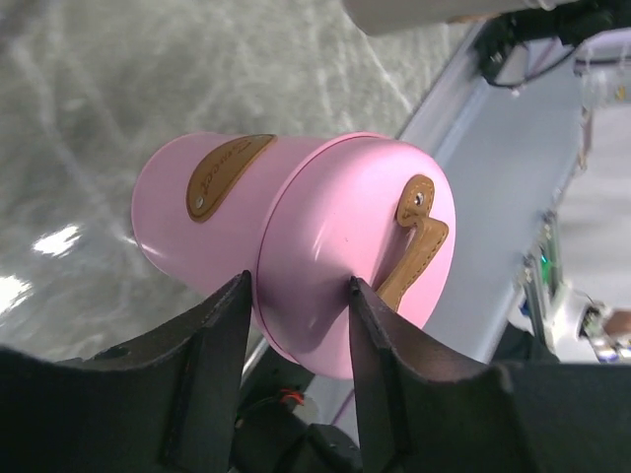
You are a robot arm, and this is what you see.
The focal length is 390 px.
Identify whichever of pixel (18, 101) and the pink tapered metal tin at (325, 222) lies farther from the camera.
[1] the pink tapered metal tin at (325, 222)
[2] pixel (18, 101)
2
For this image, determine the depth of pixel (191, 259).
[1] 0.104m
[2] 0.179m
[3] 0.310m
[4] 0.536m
2
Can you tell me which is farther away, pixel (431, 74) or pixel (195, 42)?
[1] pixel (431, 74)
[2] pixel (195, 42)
1
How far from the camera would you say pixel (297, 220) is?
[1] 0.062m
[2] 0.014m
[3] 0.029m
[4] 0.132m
4
